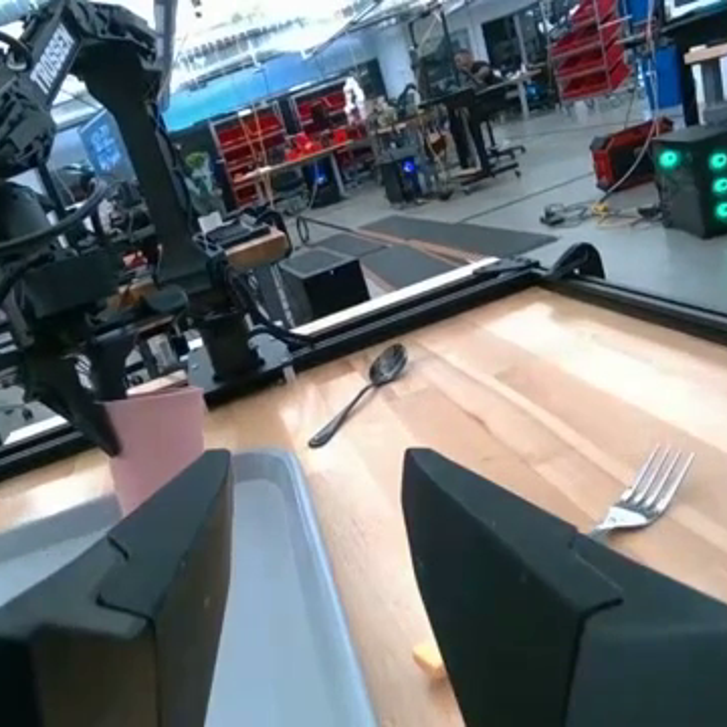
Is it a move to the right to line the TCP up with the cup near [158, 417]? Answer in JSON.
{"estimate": false}

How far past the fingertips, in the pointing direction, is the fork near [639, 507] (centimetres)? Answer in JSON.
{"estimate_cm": 21.4}

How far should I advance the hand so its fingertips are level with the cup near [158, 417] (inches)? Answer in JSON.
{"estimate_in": 12.2}

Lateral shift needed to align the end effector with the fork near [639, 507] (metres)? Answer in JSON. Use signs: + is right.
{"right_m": 0.199}

